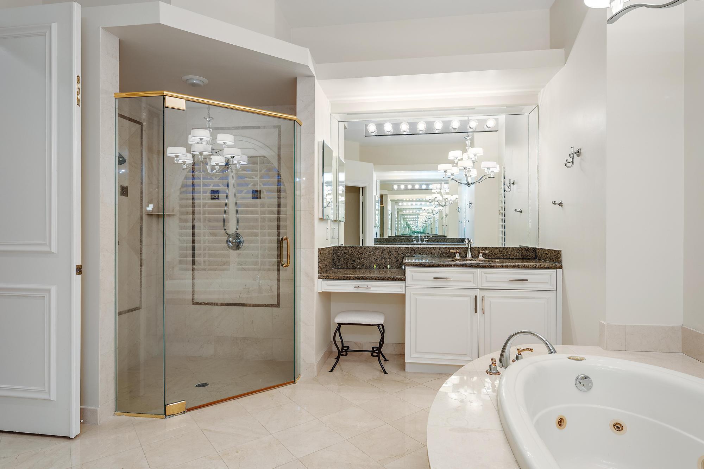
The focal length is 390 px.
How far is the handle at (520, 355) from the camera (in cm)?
207.7
